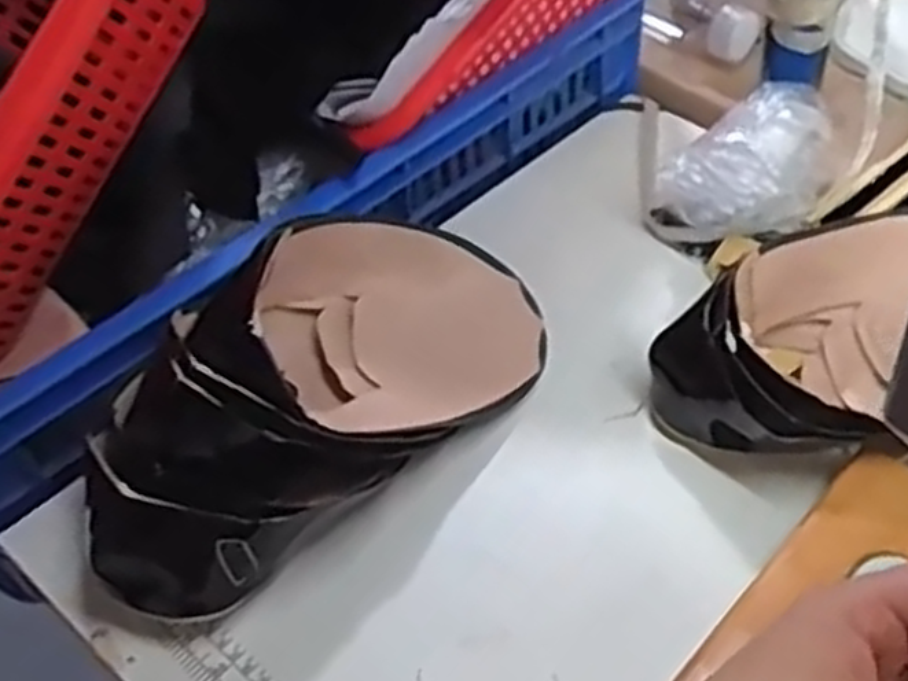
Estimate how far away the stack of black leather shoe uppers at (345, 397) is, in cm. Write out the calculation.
Opposite edges: (94, 576), (513, 273)
True size: about 27.6 cm
Size in the image = sqrt((513 - 94)^2 + (576 - 273)^2) = 517 px
Focal length: about 1060 px
Distance from the camera = focal length * true size / size in the image = 1060 * 27.6 / 517 = 56.6 cm
